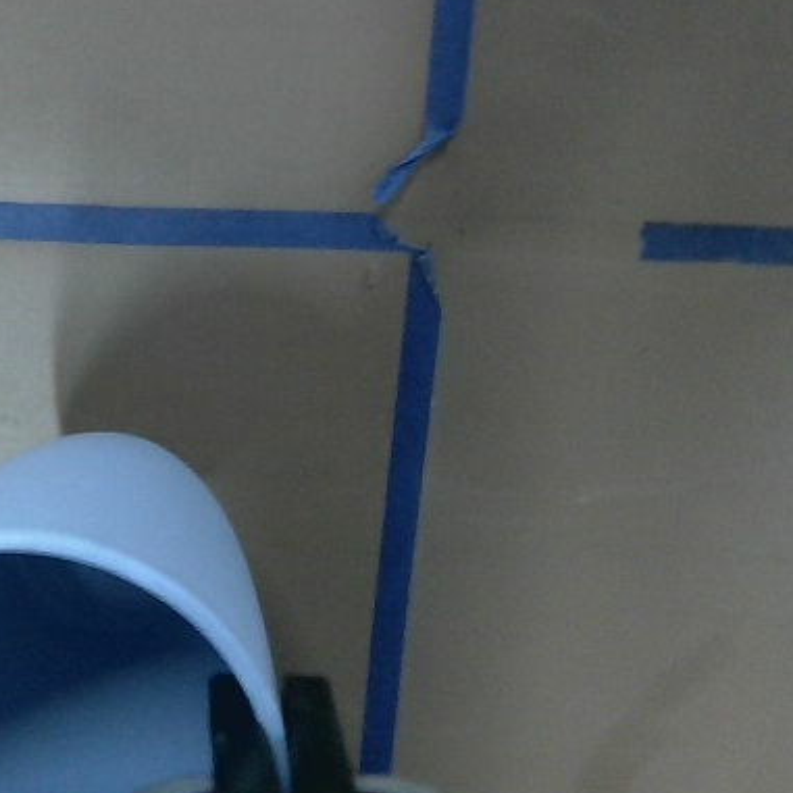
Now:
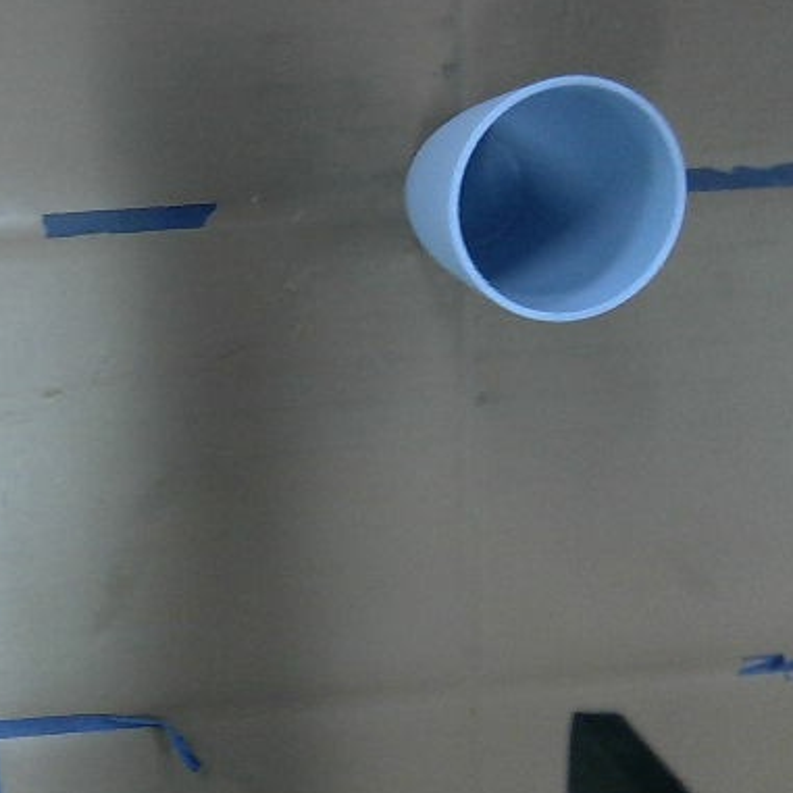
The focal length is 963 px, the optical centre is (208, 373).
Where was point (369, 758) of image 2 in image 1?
out of view
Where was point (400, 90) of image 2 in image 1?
out of view
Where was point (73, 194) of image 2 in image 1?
[701, 194]
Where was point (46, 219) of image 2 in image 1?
[648, 230]
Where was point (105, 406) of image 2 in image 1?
[661, 526]
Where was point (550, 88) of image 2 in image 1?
out of view
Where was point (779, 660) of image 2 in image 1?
out of view
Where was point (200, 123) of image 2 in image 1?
out of view
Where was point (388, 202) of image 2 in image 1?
out of view
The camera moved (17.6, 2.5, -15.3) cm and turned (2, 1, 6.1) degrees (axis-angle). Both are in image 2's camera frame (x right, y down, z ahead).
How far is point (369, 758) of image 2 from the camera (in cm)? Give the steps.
Same point in image 1: out of view, so can't triangulate
Depth ≈ 47.8 cm
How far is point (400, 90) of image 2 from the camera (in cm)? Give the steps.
Same point in image 1: out of view, so can't triangulate
Depth ≈ 40.3 cm
